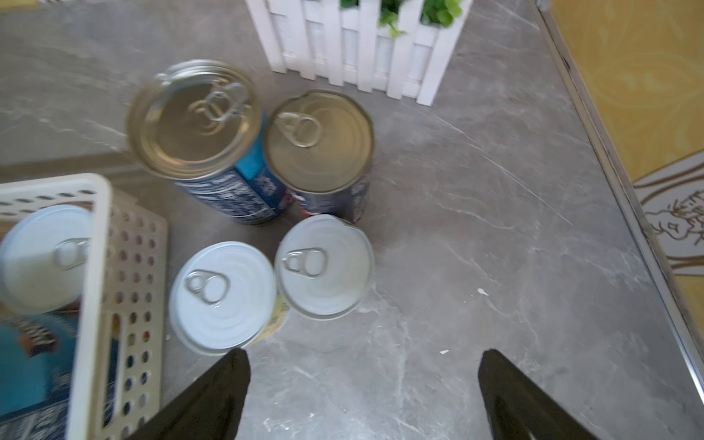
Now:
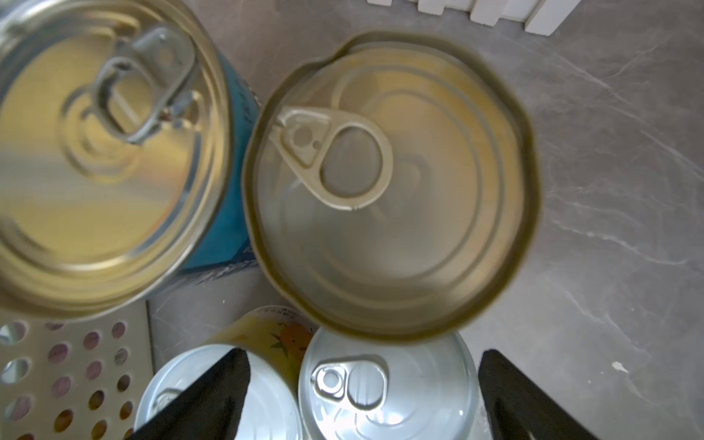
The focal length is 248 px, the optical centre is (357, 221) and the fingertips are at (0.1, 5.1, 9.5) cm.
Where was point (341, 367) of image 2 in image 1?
[300, 254]
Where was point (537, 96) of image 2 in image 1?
[425, 135]
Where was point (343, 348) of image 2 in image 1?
[301, 244]
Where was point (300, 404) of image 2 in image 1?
[276, 275]
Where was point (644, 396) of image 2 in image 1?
[498, 310]
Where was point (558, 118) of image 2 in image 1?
[437, 147]
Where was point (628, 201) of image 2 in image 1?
[479, 193]
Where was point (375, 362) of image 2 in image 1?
[319, 251]
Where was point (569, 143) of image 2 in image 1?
[444, 161]
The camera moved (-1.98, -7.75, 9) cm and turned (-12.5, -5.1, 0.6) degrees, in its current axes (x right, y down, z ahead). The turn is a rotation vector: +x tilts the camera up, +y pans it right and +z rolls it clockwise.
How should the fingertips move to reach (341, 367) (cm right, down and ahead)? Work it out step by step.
In image 1: (300, 254)
Lens distortion: small
With the camera's turn undone = (300, 254) rotated by (12.5, 5.1, -0.6) degrees = (323, 200)
Parallax in y = 200 − 367 = -167 px
Pixels from centre = 200 − 221 = -21 px
Depth = (focal length × move down − pixels from centre × move ahead) ÷ parallax = (248 × (-7.75) − (-21) × 9) ÷ (-167) = (-1922 − (-189)) ÷ (-167) = -1733 ÷ (-167) = 10.4 cm
Right of the camera ≈ -0.7 cm
Down from the camera ≈ 5.7 cm
Offset = (right, down, depth) − fingertips = (-0.7, 5.7, 10.4) − (0.1, 5.1, 9.5) = (-0.8, 0.6, 0.9) cm
Between the fingers? yes
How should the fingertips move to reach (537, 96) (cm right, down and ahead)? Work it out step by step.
In image 1: (425, 135)
Lens distortion: small
With the camera's turn undone = (425, 135) rotated by (12.5, 5.1, -0.6) degrees = (457, 63)
Parallax in x = 457 − 537 = -80 px
Pixels from centre = 457 − 357 = 100 px
Depth = (focal length × move right − pixels from centre × move ahead) ÷ parallax = (248 × (-1.98) − 100 × 9) ÷ (-80) = (-491.04 − 900) ÷ (-80) = -1391.04 ÷ (-80) = 17.4 cm
Right of the camera ≈ 12.6 cm
Down from the camera ≈ -8.2 cm
Offset = (right, down, depth) − fingertips = (12.6, -8.2, 17.4) − (0.1, 5.1, 9.5) = (12.5, -13.3, 7.9) cm
Between the fingers? no
